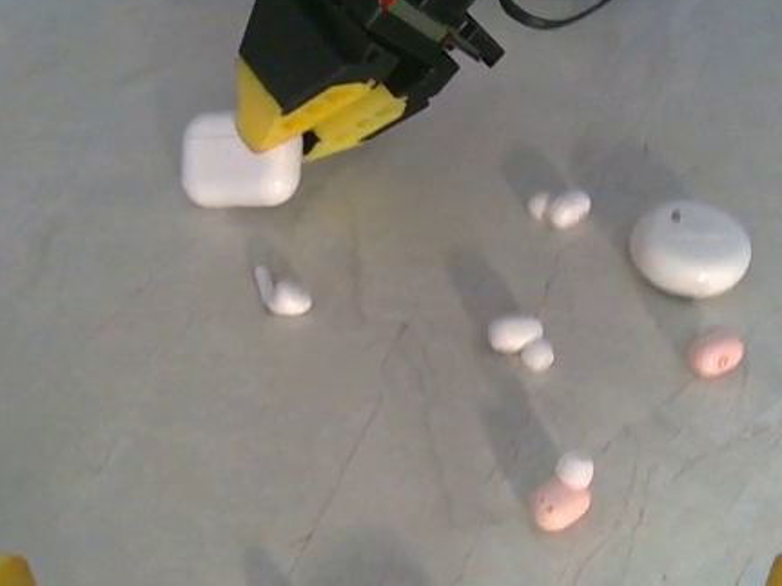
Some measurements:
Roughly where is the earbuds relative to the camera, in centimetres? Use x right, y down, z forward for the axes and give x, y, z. (5.0, 0.4, 27.5)
